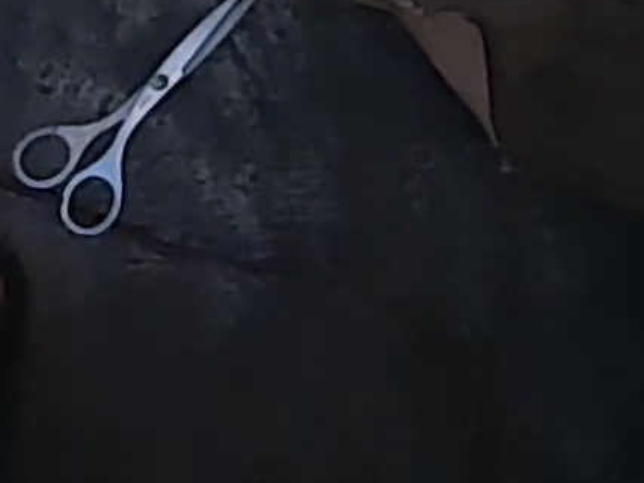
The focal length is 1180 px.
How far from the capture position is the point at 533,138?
636 mm

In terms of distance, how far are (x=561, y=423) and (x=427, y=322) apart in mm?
102

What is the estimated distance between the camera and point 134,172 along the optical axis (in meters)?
0.604

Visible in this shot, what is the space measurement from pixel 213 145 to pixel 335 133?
6.4cm

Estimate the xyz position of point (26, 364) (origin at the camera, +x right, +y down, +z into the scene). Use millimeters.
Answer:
(-154, 64, 612)

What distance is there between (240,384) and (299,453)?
4.8cm

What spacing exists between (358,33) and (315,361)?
6.83 inches

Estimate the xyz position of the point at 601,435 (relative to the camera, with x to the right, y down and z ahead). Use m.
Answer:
(0.151, 0.105, 0.662)

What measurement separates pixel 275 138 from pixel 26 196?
13.2 cm

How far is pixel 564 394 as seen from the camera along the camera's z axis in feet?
2.175

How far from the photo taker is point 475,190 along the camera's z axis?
0.631 m

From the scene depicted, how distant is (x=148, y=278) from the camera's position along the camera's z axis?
0.614 meters

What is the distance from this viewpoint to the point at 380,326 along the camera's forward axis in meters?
0.629

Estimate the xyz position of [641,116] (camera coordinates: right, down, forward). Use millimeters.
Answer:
(169, -67, 634)

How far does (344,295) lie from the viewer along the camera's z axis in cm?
62.9

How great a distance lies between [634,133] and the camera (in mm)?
634

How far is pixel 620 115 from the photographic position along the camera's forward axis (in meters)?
0.634

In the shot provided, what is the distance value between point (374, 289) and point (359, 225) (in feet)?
0.112
